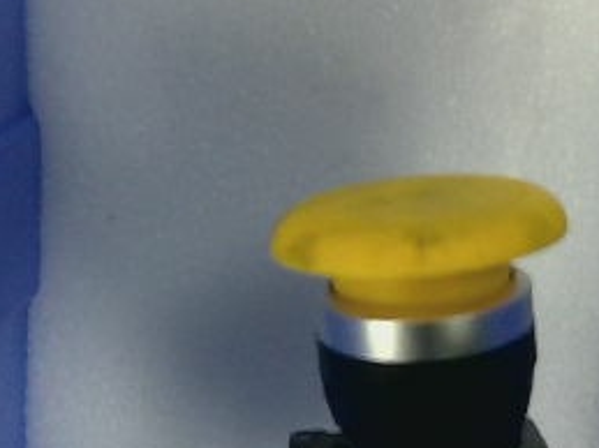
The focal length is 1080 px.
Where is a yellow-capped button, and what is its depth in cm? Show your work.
Location: (410, 248)
Edge pixels: (271, 247), (540, 247)
Size in the image = 540 − 271 = 269 px
Actual size ≈ 3.6 cm
Depth = focal length × actual size ÷ size in the image = 1080 × 3.6 ÷ 269 = 14.5 cm
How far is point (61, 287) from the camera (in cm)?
19.5
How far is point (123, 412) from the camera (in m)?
0.202
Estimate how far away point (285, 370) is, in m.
0.199
